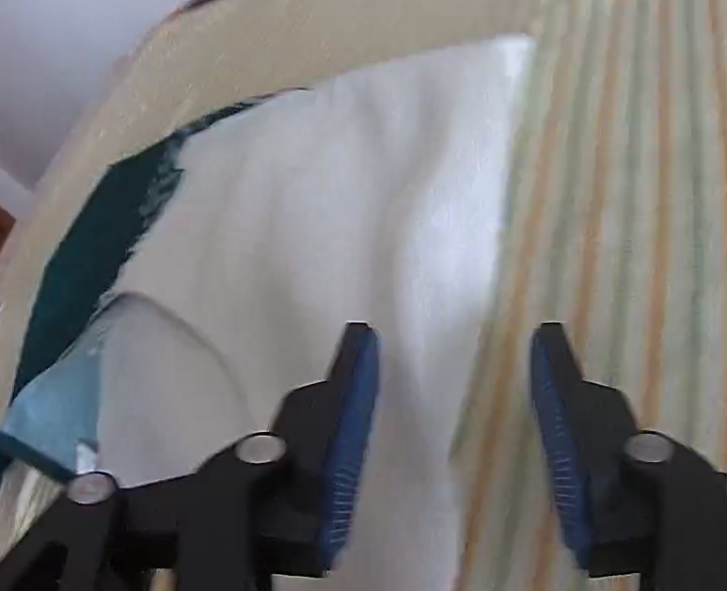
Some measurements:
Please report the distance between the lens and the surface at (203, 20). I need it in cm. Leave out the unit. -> 46.2
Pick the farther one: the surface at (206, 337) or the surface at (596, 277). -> surface at (206, 337)
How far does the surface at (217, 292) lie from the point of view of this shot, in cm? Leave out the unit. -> 20.2
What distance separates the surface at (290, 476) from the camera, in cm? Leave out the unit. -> 8.7
